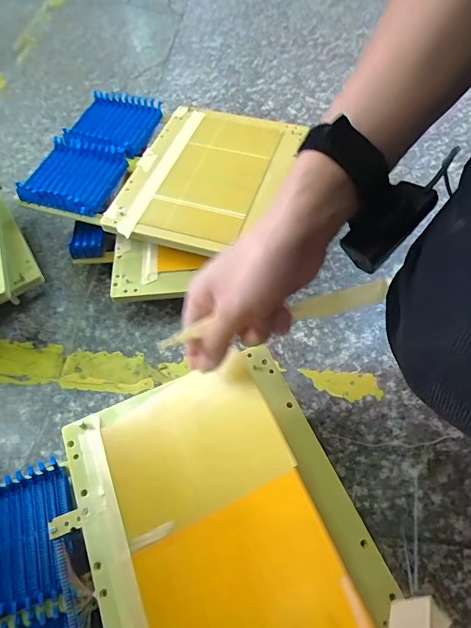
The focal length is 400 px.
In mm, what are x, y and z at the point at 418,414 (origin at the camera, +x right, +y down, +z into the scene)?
(198, 108, 432)

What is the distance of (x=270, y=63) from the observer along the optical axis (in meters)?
0.809

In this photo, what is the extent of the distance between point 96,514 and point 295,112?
27.54 inches

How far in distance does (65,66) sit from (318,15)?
57.0 centimetres

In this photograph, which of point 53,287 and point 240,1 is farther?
point 240,1

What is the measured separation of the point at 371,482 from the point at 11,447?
37.9 cm

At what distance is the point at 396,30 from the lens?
10.10 inches

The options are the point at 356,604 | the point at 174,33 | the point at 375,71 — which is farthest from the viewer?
the point at 174,33

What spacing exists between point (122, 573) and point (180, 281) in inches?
11.81

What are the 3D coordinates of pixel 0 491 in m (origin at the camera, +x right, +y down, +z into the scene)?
(-0.213, 0.161, 0.363)

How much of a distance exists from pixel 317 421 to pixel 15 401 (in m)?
0.341

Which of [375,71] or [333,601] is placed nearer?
[333,601]

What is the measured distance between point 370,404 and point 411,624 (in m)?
0.241

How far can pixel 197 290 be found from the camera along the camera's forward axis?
0.284 meters

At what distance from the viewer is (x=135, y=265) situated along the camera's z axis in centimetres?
49.9

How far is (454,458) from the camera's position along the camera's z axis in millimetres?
407

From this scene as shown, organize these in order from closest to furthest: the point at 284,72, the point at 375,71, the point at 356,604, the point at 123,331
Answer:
1. the point at 356,604
2. the point at 375,71
3. the point at 123,331
4. the point at 284,72

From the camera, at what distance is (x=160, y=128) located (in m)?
0.580

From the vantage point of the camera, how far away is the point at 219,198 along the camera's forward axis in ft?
1.588

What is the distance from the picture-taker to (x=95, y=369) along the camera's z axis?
0.476m

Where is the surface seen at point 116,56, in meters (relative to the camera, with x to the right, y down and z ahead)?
(-0.251, -0.543, 0.846)

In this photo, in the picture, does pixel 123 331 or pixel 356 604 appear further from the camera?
pixel 123 331

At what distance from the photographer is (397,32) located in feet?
0.838
